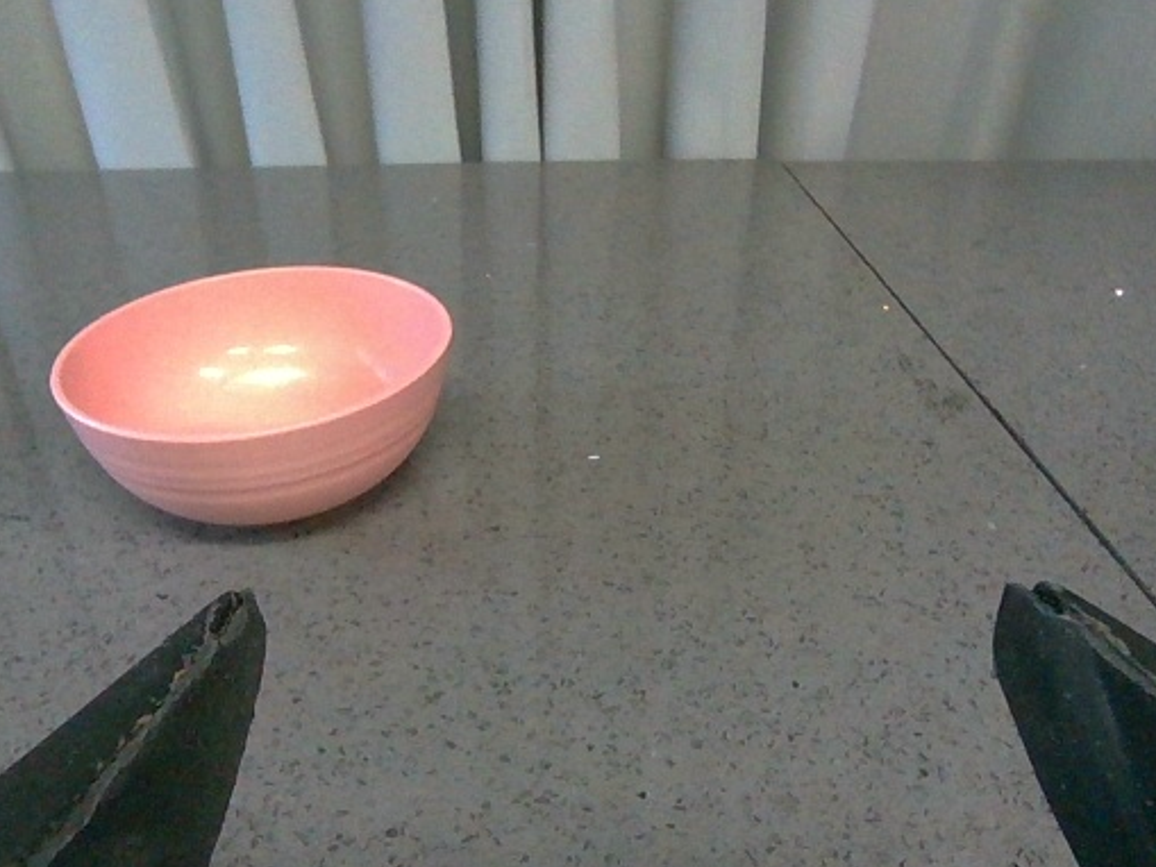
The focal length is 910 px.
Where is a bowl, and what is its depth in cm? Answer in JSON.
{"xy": [257, 398], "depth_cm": 37.7}
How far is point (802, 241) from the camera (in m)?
0.552
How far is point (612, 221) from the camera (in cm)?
59.0
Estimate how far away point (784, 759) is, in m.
0.229
